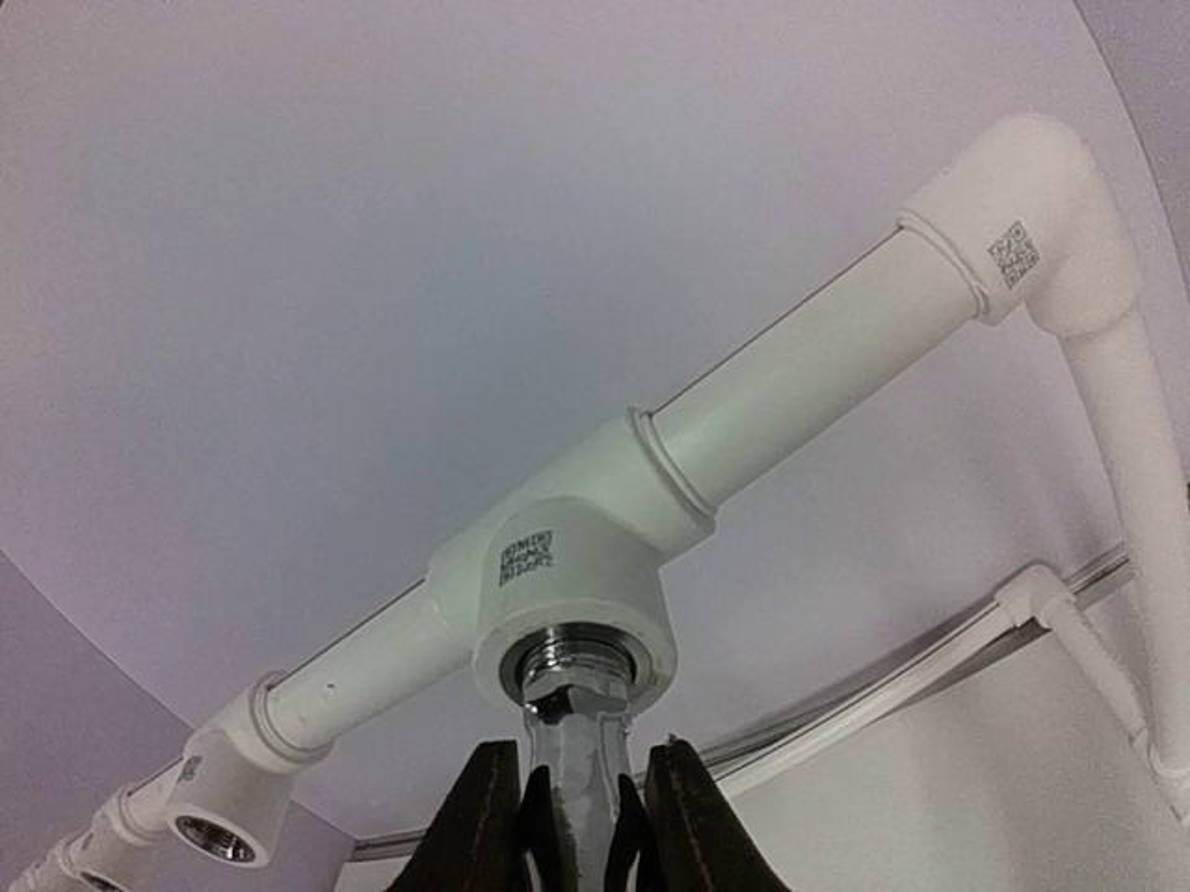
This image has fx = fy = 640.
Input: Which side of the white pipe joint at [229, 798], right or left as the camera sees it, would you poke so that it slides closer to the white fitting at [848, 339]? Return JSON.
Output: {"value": "left"}
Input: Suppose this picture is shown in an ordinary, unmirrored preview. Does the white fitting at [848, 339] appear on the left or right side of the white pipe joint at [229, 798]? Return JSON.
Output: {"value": "right"}
